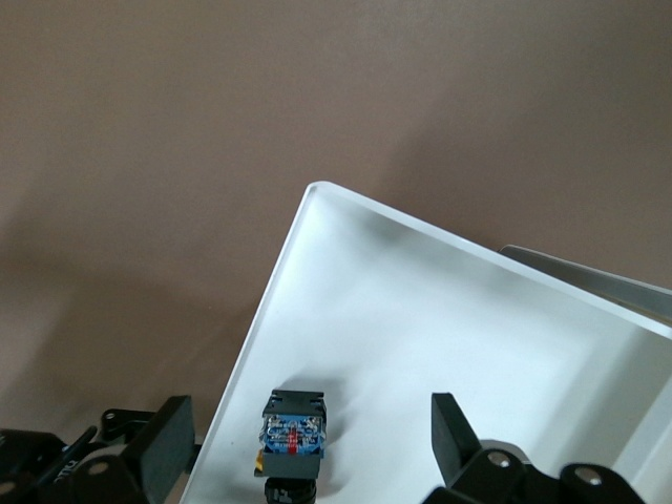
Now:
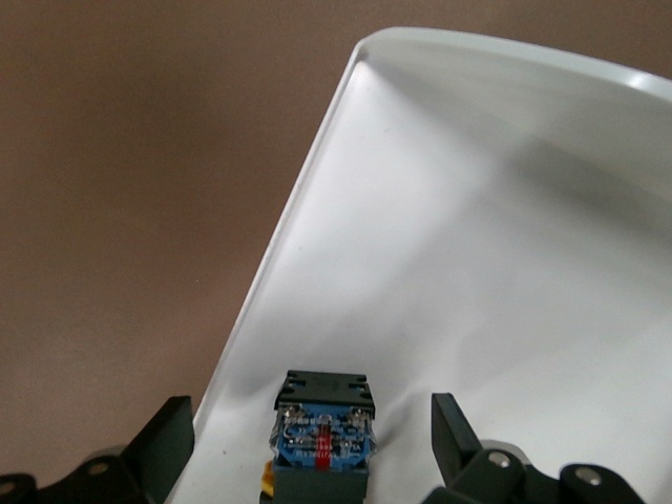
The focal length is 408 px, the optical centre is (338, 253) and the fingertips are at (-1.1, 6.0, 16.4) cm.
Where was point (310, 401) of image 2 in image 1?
[283, 413]
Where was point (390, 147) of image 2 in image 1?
[335, 246]
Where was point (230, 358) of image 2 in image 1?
[234, 382]
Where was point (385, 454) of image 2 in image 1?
[337, 443]
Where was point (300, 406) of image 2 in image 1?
[277, 416]
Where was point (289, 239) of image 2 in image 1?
[269, 307]
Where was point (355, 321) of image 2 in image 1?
[317, 358]
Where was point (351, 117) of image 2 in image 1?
[308, 225]
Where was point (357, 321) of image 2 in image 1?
[318, 358]
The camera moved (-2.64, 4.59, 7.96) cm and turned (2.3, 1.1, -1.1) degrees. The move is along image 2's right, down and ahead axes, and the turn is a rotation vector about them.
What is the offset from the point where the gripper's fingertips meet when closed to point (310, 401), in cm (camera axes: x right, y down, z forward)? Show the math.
Same point in image 1: (283, 413)
Lens distortion: small
Without the rotation = (283, 413) rotated by (-2.3, -1.1, 1.1) degrees = (271, 432)
Shift in x = 271 − 310 = -39 px
Pixels from centre = 271 − 338 = -67 px
Depth = (focal length × move right − pixels from centre × move ahead) ÷ shift = (408 × (-2.64) − (-67) × 7.96) ÷ (-39) = (-1077.12 − (-533.32)) ÷ (-39) = -543.8 ÷ (-39) = 13.9 cm
Right of the camera = (x − centre x) × depth ÷ focal length = (310 − 338) × 13.9 ÷ 408 = -1.0 cm
Down from the camera = (y − centre y) × depth ÷ focal length = (401 − 253) × 13.9 ÷ 408 = 5.0 cm
Offset = (right, down, depth) − fingertips = (-1.0, 5.0, 13.9) − (-1.1, 6.0, 16.4) = (0.1, -1.0, -2.5) cm
Between the fingers? maybe
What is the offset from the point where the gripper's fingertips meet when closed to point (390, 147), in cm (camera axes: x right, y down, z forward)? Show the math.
Same point in image 1: (335, 246)
Lens distortion: small
Without the rotation = (335, 246) rotated by (-2.3, -1.1, 1.1) degrees = (327, 262)
Shift in y = 262 − 147 = 115 px
Pixels from centre = 262 − 253 = 9 px
Depth = (focal length × move down − pixels from centre × move ahead) ÷ shift = (408 × 4.59 − 9 × 7.96) ÷ 115 = (1872.72 − 71.64) ÷ 115 = 1801.08 ÷ 115 = 15.7 cm
Right of the camera = (x − centre x) × depth ÷ focal length = (390 − 338) × 15.7 ÷ 408 = 2.0 cm
Down from the camera = (y − centre y) × depth ÷ focal length = (147 − 253) × 15.7 ÷ 408 = -4.1 cm
Offset = (right, down, depth) − fingertips = (2.0, -4.1, 15.7) − (-1.1, 6.0, 16.4) = (3.1, -10.1, -0.7) cm
Between the fingers? no
